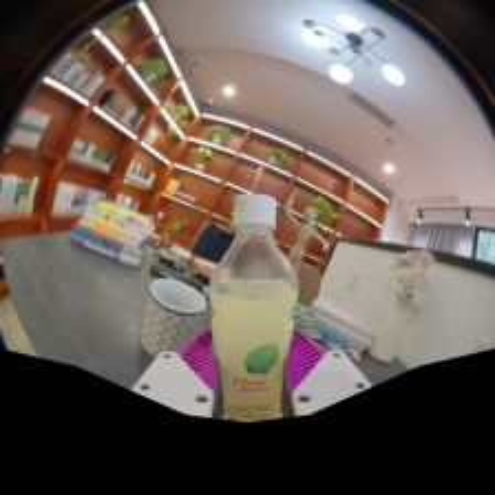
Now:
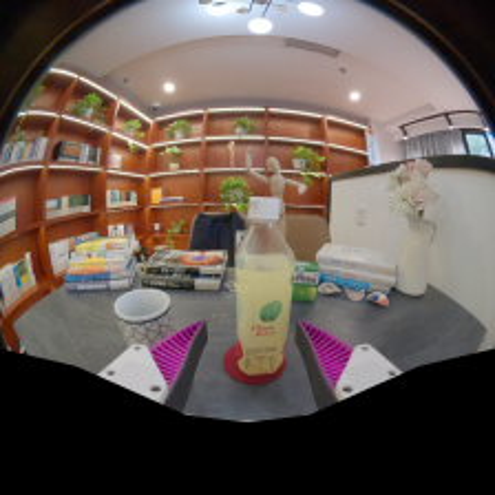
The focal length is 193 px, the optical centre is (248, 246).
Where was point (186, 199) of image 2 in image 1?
[197, 203]
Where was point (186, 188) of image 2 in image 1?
[202, 193]
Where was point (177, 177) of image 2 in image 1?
[198, 179]
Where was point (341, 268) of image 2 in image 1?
[329, 321]
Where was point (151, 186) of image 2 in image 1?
[171, 176]
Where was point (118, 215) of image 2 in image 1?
[131, 188]
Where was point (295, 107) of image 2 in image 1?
[330, 158]
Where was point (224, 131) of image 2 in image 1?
[258, 155]
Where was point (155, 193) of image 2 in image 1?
[172, 184]
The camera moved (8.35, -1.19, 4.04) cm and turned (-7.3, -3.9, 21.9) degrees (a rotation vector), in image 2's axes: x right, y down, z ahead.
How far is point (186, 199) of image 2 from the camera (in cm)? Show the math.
In image 1: (197, 203)
Lens distortion: small
Corrected for the turn = (197, 203) rotated by (7.3, 3.9, -21.9) degrees = (192, 198)
Shift in x = 192 - 186 = 6 px, too small to triangulate
Depth ~ 248.1 cm
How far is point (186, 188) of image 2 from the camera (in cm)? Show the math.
In image 1: (202, 193)
Lens distortion: small
Corrected for the turn = (202, 193) rotated by (7.3, 3.9, -21.9) degrees = (193, 187)
Shift in x = 193 - 186 = 7 px, too small to triangulate
Depth ~ 244.9 cm
